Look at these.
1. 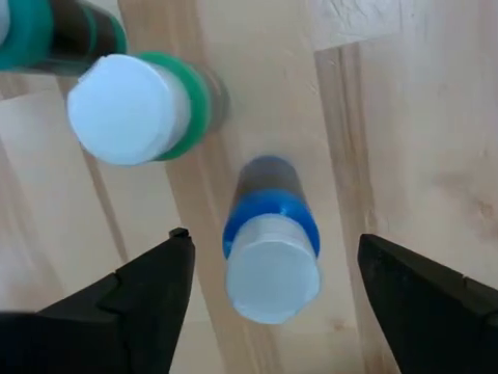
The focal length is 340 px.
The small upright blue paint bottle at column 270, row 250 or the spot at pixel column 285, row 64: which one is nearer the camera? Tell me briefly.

Should be the small upright blue paint bottle at column 270, row 250.

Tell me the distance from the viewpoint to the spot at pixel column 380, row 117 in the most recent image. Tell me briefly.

Maybe 17.4 centimetres.

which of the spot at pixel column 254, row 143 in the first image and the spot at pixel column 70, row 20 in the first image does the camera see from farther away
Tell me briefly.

The more distant is the spot at pixel column 254, row 143 in the first image.

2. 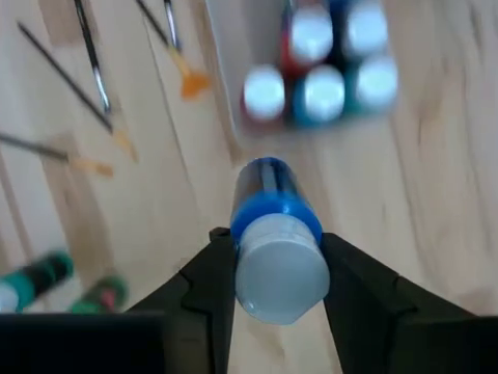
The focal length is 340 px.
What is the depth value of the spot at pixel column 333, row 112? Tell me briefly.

That's 22.5 centimetres.

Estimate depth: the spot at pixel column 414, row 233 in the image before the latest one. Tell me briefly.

About 19.1 centimetres.

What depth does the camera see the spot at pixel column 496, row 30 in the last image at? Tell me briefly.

The spot at pixel column 496, row 30 in the last image sits about 32.1 centimetres away.

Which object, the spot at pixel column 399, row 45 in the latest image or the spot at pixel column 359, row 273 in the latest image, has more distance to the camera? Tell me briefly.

The spot at pixel column 399, row 45 in the latest image, I'd say.

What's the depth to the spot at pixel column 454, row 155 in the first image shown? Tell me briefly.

It's roughly 17.8 centimetres from the lens.

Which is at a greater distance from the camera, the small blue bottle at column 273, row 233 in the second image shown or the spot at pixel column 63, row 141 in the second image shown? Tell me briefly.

The spot at pixel column 63, row 141 in the second image shown, I'd say.

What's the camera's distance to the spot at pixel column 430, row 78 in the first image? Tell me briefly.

About 16.8 centimetres from the camera.

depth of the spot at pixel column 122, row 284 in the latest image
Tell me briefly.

Looks like 32.7 centimetres.

